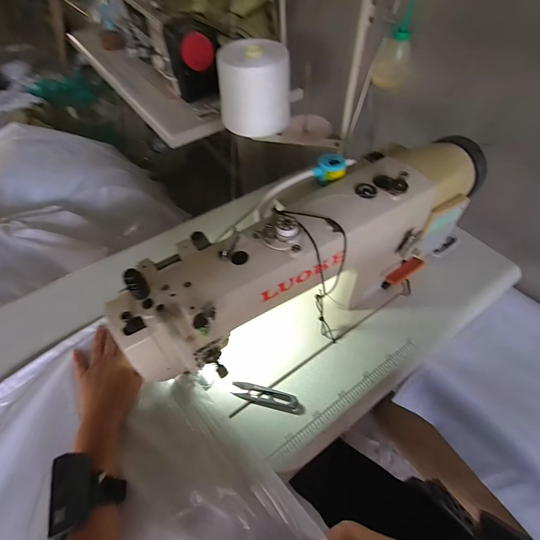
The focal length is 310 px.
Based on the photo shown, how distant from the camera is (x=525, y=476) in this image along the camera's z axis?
681 millimetres

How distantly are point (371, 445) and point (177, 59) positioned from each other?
150.9 cm

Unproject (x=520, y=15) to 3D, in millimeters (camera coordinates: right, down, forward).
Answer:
(525, -532, 639)

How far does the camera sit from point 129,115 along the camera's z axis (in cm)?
209.3

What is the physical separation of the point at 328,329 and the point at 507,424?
541 mm

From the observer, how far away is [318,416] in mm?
450

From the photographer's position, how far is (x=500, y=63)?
676 mm

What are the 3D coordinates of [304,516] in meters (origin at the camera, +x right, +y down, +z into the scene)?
(0.045, 0.321, 0.398)

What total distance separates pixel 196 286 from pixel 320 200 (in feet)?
0.683

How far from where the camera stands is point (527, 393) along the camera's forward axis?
670mm

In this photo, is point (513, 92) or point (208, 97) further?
point (208, 97)

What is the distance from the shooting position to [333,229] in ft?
1.226

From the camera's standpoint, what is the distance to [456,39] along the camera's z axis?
73.6cm

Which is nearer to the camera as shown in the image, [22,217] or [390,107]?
[390,107]

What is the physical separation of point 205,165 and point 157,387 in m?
1.881

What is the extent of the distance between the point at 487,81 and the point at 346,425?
80.3cm

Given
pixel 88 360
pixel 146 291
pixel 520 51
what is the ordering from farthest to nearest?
pixel 520 51 > pixel 88 360 > pixel 146 291

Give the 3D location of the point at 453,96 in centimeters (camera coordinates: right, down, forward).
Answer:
(45.6, -43.1, 76.0)

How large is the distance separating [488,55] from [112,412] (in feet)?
3.352

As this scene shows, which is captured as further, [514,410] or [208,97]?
[208,97]

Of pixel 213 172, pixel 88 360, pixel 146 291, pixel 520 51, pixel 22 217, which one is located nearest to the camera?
pixel 146 291

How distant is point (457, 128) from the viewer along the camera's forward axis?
751mm

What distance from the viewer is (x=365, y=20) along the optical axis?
58.8 centimetres
